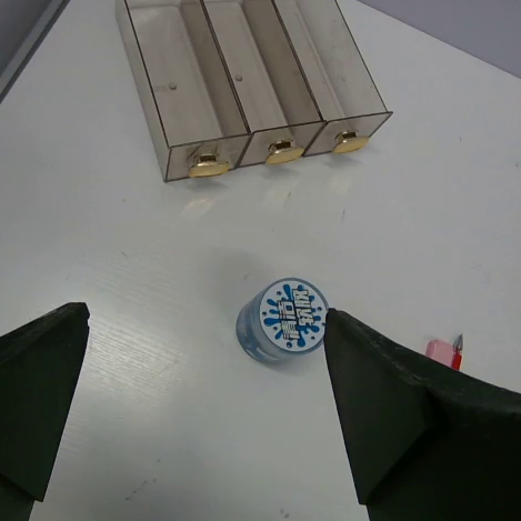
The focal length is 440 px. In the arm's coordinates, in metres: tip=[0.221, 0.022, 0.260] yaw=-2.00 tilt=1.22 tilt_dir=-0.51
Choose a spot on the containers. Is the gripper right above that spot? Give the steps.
Containers: at (249, 76)
Spot straight below the gripper: (151, 377)
Gap right in the picture ~ 0.091 m
Gap up in the picture ~ 0.337 m
Picture right, in the arm's axes = (cos(yaw), sin(yaw)) = (cos(-2.00), sin(-2.00)) = (-0.416, -0.909)
Picture up, in the arm's axes = (-sin(yaw), cos(yaw)) = (0.909, -0.416)
Move = gap right * picture right + gap up * picture up = 0.091 * (-0.416, -0.909) + 0.337 * (0.909, -0.416) = (0.268, -0.223) m
Goal = tip + move = (0.221, 0.022) + (0.268, -0.223) = (0.489, -0.201) m
Length of the move = sqrt(0.268**2 + (-0.223)**2) = 0.349 m
Lined up (within 0.02 m)? 0.349 >= 0.02, so no
